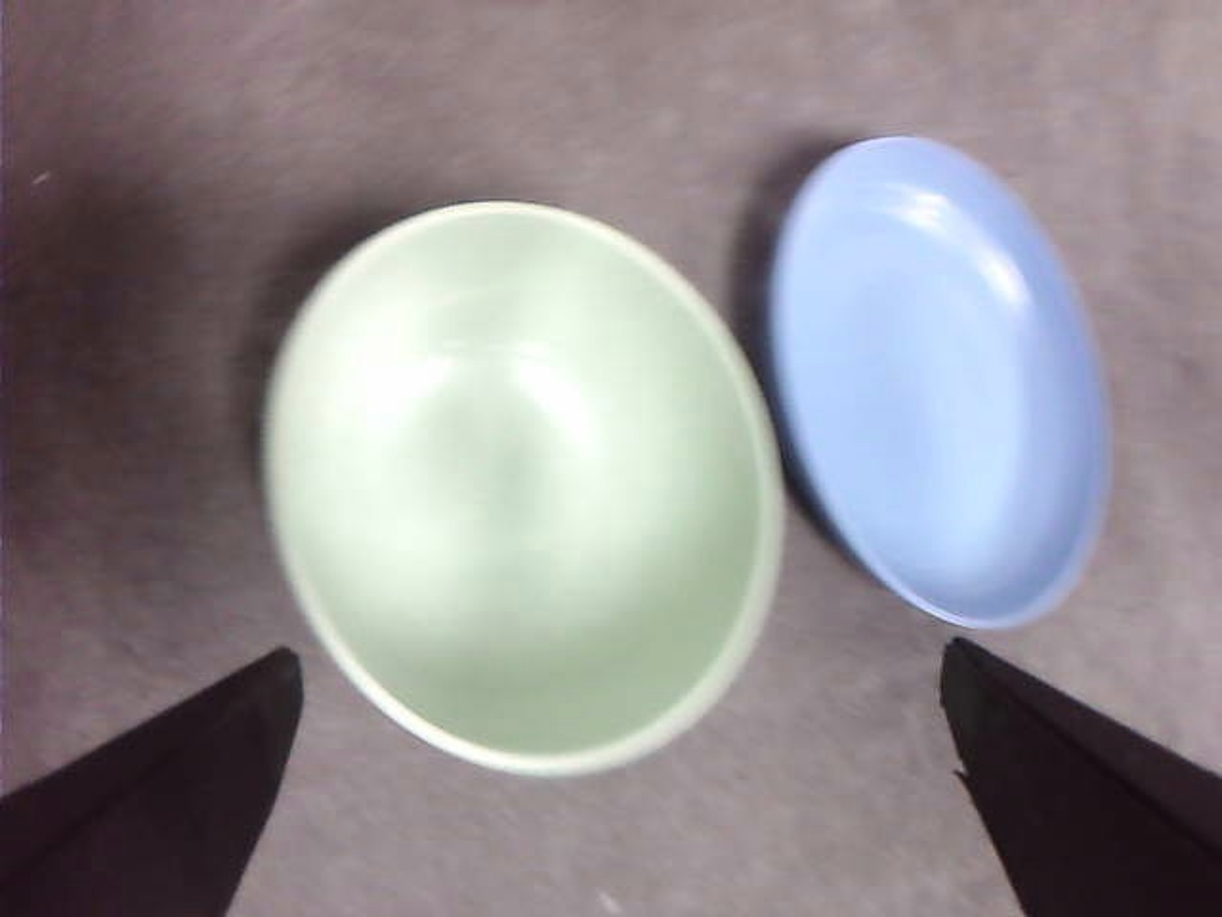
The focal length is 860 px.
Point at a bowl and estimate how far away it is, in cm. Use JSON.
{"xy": [524, 469], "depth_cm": 26.3}
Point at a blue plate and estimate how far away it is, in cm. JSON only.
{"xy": [940, 381], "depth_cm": 37.6}
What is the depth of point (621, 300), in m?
0.252
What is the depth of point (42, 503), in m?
0.200
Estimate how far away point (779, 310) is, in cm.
31.5
